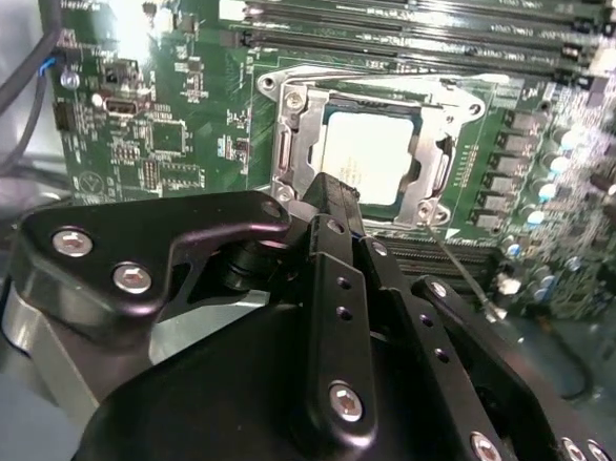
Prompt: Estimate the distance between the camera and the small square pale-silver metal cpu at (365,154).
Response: 0.194m

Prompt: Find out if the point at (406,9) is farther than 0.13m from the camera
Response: yes

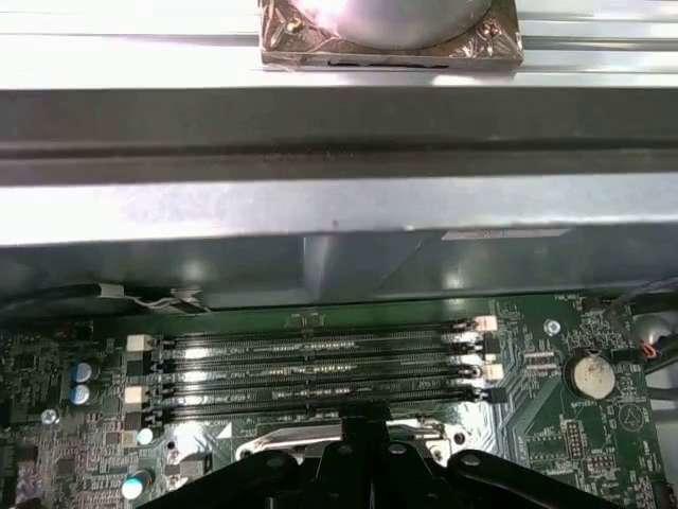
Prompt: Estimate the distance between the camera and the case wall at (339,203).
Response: 0.051m

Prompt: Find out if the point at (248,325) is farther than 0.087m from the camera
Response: yes

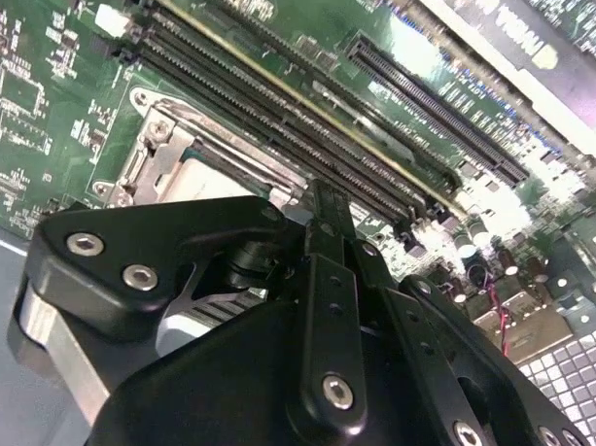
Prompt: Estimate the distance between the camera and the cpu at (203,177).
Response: 0.174m

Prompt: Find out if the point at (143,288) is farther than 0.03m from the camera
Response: yes

